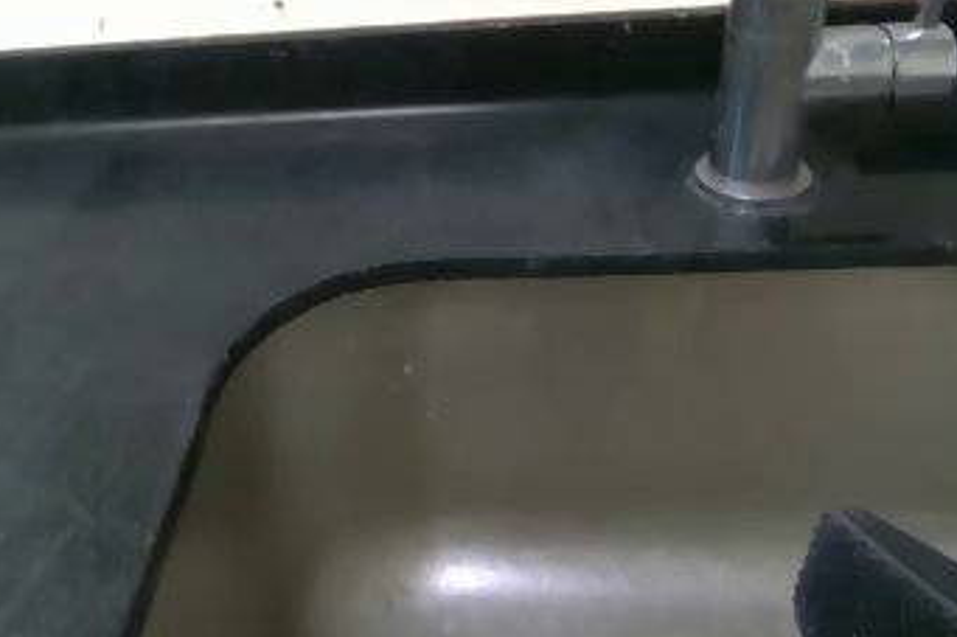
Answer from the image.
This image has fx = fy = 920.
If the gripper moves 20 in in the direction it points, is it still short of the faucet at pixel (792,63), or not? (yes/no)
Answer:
no
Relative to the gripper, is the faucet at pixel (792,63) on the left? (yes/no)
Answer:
no
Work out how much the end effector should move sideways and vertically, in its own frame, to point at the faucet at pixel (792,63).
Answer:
right: 6.7 in; down: 1.7 in
